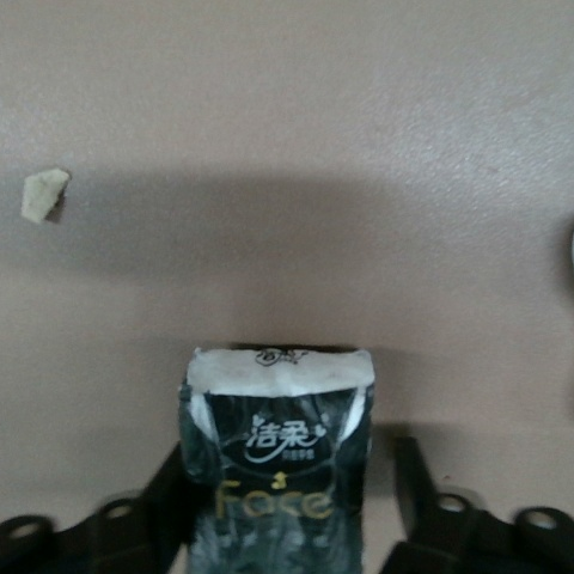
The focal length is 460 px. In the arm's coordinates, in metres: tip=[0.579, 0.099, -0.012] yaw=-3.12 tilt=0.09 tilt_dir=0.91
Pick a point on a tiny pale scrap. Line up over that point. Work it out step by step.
Tiny pale scrap: at (42, 193)
Where the gripper would land: (297, 457)
Offset right in the image ≈ -0.074 m
Offset up in the image ≈ 0.094 m
Image right, in the arm's axes = (cos(yaw), sin(yaw)) = (cos(-3.12), sin(-3.12)) = (-1.000, -0.022)
Image up, in the arm's axes = (-sin(yaw), cos(yaw)) = (0.022, -1.000)
Move = offset right * image right + offset up * image up = -0.074 * (-1.000, -0.022) + 0.094 * (0.022, -1.000) = (0.076, -0.092) m
Target = tip + move = (0.579, 0.099) + (0.076, -0.092) = (0.655, 0.007) m
Distance to move = sqrt(0.076^2 + (-0.092)^2) = 0.119 m
Already lined up (within 0.02 m)? 0.119 >= 0.02, so no
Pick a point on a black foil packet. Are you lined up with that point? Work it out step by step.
Black foil packet: at (276, 449)
Where the gripper would land: (297, 457)
Offset right in the image ≈ 0.002 m
Offset up in the image ≈ 0.033 m
Image right, in the arm's axes = (cos(yaw), sin(yaw)) = (cos(-3.12), sin(-3.12)) = (-1.000, -0.022)
Image up, in the arm's axes = (-sin(yaw), cos(yaw)) = (0.022, -1.000)
Move = offset right * image right + offset up * image up = 0.002 * (-1.000, -0.022) + 0.033 * (0.022, -1.000) = (-0.001, -0.033) m
Target = tip + move = (0.579, 0.099) + (-0.001, -0.033) = (0.578, 0.066) m
Distance to move = sqrt((-0.001)^2 + (-0.033)^2) = 0.033 m
Lined up (within 0.02 m)? 0.033 >= 0.02, so no
